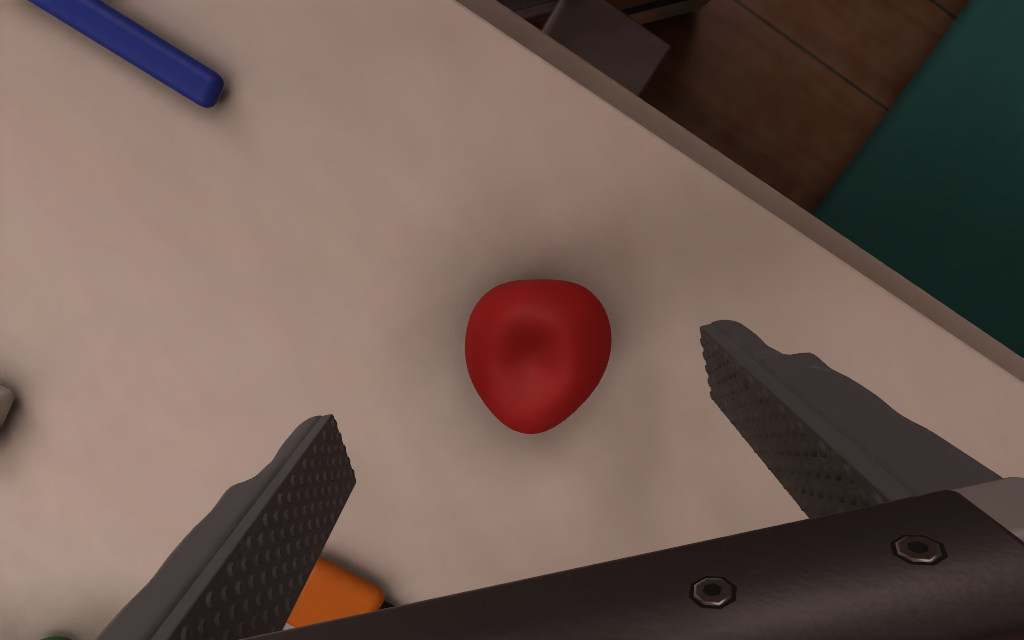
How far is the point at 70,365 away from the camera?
0.241 meters

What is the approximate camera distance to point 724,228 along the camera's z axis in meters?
0.225

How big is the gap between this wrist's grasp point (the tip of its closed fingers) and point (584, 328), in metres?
0.033

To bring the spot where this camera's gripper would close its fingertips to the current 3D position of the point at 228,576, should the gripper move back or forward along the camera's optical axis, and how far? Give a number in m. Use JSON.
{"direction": "back", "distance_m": 0.067}

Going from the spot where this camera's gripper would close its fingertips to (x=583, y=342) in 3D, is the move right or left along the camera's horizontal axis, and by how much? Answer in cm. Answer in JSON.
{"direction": "right", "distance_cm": 2.0}

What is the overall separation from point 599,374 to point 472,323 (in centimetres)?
4.6

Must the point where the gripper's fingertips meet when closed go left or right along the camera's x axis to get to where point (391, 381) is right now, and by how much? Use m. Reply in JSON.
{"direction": "left", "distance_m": 0.050}

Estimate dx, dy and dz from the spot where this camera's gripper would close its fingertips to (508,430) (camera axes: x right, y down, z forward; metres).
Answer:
(-0.004, 0.018, 0.062)

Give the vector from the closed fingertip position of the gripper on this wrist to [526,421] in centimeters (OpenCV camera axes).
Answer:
(0.2, 0.7, 1.4)

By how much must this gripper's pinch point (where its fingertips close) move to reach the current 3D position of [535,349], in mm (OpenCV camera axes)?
(5, -17, 12)

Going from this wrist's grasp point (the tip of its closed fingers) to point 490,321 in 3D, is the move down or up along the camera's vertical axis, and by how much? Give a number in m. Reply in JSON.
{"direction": "up", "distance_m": 0.025}

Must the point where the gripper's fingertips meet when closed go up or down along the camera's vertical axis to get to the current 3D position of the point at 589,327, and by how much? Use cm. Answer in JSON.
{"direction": "up", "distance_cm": 2.4}

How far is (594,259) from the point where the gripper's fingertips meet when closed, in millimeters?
72

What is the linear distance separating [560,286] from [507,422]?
0.158 feet

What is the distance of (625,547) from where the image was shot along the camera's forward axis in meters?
0.259

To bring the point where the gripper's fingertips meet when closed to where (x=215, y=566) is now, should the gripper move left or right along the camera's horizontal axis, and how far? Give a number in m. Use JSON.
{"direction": "left", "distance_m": 0.059}

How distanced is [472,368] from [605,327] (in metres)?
0.046

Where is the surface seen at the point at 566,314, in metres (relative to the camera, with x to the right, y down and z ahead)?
(0.017, -0.002, 0.192)

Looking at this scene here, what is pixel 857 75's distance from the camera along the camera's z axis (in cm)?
91.0

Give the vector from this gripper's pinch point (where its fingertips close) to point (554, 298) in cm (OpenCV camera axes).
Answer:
(1.1, -3.3, 1.0)
